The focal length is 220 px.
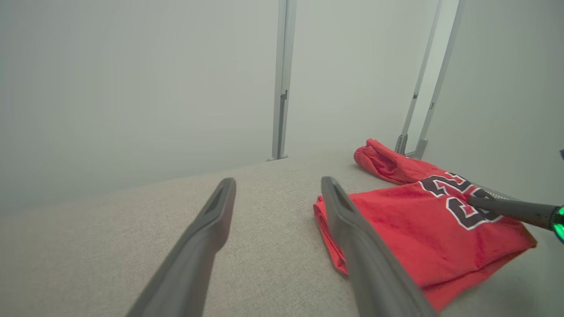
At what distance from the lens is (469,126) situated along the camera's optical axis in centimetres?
108.1

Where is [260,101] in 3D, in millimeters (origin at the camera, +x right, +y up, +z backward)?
(-79, 239, -767)

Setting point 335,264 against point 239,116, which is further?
point 239,116

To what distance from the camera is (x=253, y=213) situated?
0.307 m

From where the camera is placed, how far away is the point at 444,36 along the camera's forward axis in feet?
3.707

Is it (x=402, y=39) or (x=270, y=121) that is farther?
(x=402, y=39)

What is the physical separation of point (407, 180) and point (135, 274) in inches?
17.48

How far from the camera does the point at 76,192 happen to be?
560mm

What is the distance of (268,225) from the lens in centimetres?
28.5

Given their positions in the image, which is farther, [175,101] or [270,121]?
[270,121]

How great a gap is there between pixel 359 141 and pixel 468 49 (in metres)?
0.691

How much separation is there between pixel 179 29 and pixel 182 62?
0.081 metres

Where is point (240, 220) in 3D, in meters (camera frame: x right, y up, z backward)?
(-0.056, -0.071, -0.290)

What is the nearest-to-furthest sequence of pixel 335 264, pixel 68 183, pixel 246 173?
1. pixel 335 264
2. pixel 246 173
3. pixel 68 183

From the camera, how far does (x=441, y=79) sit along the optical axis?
1173mm

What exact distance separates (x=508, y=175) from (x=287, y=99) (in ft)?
3.550

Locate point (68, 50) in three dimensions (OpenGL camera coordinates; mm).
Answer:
(-479, 264, -455)

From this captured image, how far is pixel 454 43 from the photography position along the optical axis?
1088mm

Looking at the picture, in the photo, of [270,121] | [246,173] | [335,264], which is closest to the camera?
[335,264]

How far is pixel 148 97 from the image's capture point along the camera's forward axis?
578 millimetres

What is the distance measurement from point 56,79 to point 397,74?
1.355m

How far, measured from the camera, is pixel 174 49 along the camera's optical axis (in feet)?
1.872

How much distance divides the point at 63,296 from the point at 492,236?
0.425 m
